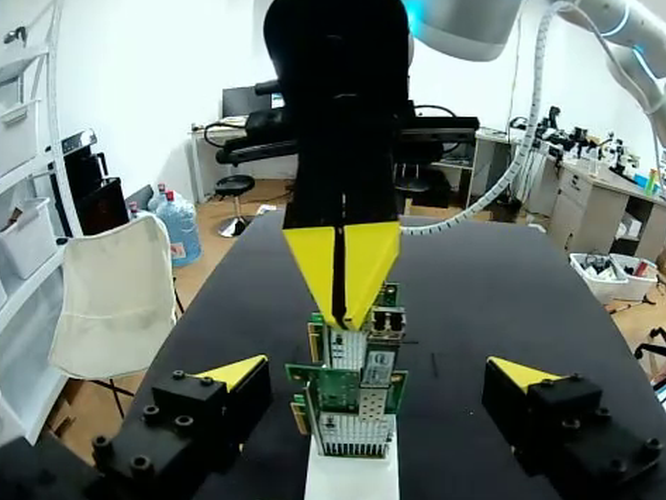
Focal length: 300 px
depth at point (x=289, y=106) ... 15.2cm
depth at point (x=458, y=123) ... 13.7cm
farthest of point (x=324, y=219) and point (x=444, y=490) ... point (x=444, y=490)
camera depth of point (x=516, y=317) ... 36.2cm
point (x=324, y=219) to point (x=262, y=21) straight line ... 340.2cm
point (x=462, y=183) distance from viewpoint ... 260.3cm
